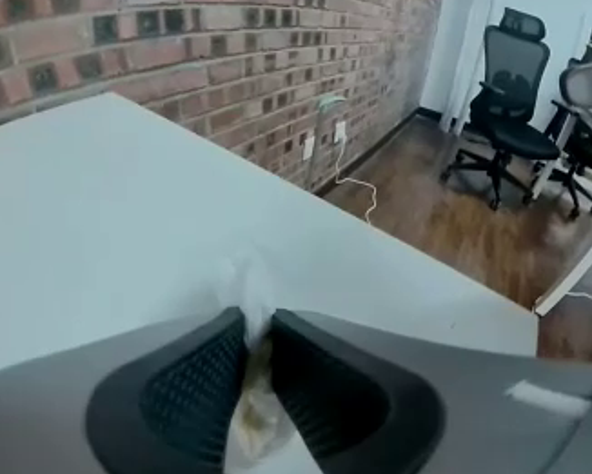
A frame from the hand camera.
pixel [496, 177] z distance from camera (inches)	64.0
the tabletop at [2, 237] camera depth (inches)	5.6
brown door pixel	No brown door in this image
